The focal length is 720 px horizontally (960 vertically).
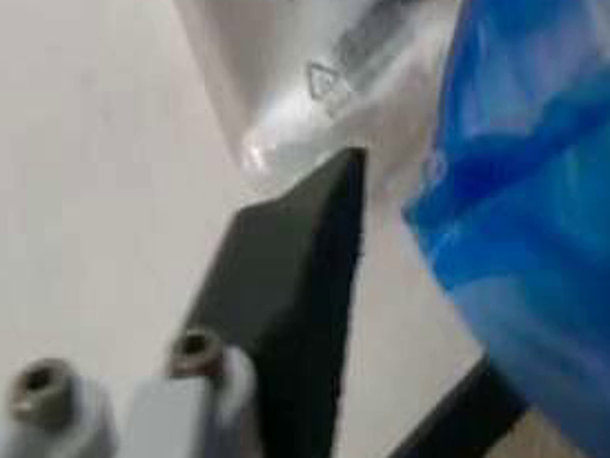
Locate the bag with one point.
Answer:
(577,254)

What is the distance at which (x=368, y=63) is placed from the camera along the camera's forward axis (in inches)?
16.41

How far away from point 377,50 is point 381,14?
0.017 meters

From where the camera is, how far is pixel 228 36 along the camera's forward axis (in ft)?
1.268

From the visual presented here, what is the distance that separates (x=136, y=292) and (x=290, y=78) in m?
0.125

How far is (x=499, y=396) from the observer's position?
19.73 inches

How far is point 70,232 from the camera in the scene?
0.416 m

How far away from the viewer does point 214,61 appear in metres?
0.385

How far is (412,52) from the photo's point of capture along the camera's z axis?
42.5 centimetres

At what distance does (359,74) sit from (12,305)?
0.675 ft

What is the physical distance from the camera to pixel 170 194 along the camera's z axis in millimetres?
425

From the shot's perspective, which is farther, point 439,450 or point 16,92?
point 439,450

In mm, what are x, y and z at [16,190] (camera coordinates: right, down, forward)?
(-144, -15, 406)

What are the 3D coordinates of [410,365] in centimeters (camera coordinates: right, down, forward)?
(7.3, 6.9, 48.6)

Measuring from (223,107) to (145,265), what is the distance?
0.086 m

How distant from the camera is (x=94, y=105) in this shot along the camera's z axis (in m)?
0.406
